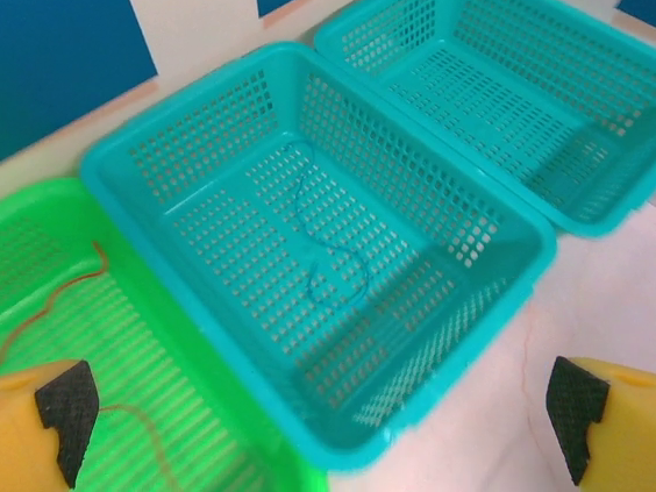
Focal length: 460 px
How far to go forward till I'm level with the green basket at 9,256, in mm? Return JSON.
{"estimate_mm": 285}

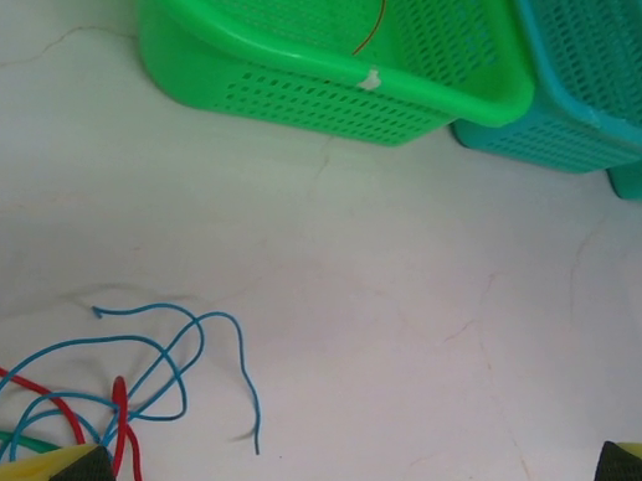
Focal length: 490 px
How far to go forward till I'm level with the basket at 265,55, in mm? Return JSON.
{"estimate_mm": 154}

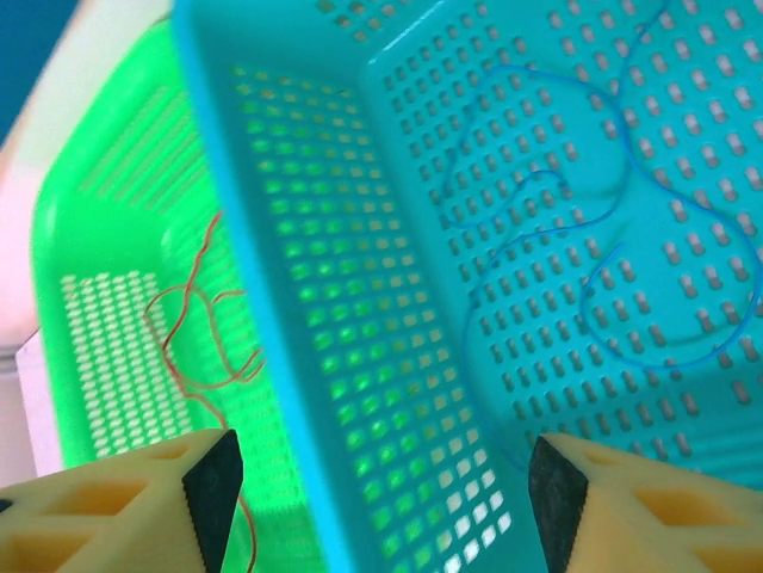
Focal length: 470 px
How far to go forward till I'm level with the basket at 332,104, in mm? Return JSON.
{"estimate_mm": 207}

